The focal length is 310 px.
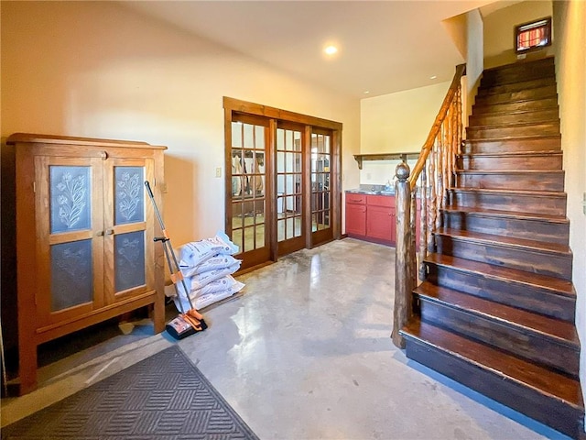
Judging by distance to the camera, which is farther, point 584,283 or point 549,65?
point 549,65

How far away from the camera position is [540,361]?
1720 millimetres

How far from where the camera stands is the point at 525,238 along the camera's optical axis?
7.59 feet

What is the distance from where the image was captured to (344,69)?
4.14 metres

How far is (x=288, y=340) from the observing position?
2.37 metres

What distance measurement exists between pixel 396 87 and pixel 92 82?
4316 mm

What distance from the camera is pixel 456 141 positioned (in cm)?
327

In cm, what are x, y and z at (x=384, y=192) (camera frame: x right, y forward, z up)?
(156, 534, 48)

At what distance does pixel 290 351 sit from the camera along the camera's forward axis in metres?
2.23

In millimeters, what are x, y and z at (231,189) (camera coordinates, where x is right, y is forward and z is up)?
(-729, 3666, 362)

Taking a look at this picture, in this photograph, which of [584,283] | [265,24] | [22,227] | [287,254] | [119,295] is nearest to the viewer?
[584,283]

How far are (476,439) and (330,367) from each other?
85cm

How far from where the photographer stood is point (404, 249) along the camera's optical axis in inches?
85.6

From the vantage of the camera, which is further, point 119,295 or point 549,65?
point 549,65

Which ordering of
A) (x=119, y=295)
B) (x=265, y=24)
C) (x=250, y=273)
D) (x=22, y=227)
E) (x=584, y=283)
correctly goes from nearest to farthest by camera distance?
(x=584, y=283) → (x=22, y=227) → (x=119, y=295) → (x=265, y=24) → (x=250, y=273)

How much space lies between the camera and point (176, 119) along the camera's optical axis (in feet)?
10.1

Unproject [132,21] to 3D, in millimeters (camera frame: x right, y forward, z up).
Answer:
(-1397, 2701, 1724)

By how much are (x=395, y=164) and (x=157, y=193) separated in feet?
14.3

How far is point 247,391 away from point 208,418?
0.87ft

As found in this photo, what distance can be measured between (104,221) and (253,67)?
263cm

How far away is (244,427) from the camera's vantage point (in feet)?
5.19

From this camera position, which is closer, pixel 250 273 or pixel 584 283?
pixel 584 283

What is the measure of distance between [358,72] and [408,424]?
13.5 feet
